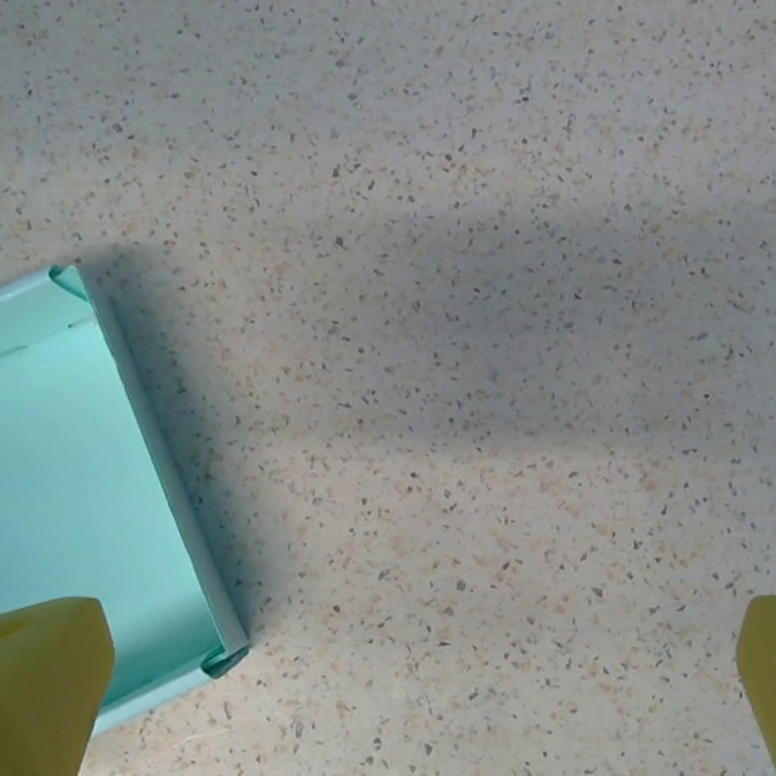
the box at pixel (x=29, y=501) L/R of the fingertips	left
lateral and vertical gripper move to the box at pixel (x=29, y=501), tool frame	left by 15 centimeters; down by 7 centimeters
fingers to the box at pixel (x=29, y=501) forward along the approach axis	13 centimeters
